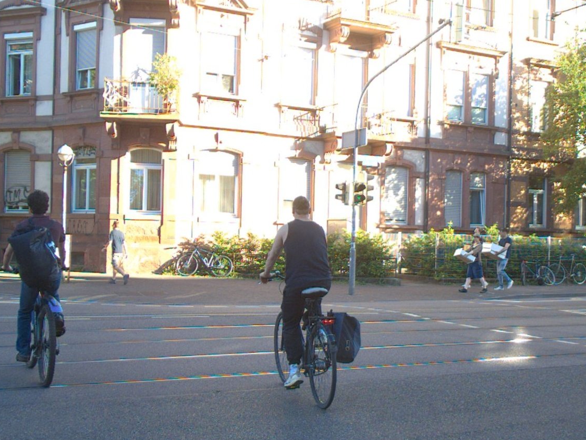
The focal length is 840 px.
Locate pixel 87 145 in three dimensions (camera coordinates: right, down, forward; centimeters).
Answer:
(-653, -226, 2728)

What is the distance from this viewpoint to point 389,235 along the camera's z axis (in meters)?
30.2

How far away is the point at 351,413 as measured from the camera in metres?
6.89

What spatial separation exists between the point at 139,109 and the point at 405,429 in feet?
69.9

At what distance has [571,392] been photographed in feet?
26.9

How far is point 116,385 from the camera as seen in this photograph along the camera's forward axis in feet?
26.4

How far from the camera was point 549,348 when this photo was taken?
11.6m

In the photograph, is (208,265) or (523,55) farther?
(523,55)

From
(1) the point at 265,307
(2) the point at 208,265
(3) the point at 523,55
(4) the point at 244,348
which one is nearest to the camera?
(4) the point at 244,348

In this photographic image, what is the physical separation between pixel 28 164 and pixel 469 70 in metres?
16.3

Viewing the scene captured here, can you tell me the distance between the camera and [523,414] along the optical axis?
7.13m

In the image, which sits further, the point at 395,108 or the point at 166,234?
the point at 395,108

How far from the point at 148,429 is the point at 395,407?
2207mm

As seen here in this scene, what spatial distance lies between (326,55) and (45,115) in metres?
9.63

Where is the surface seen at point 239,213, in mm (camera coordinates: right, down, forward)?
(-1752, -216, 27603)

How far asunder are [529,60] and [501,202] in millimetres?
5566

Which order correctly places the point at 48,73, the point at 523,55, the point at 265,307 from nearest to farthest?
the point at 265,307
the point at 48,73
the point at 523,55

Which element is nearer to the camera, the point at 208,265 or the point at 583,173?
the point at 208,265

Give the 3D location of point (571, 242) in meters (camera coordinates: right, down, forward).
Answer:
(10.01, 0.77, 29.77)

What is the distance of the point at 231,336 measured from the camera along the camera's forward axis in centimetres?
1229

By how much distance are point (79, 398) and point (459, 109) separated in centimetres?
2641

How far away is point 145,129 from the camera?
2639 cm

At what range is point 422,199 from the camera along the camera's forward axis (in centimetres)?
3088
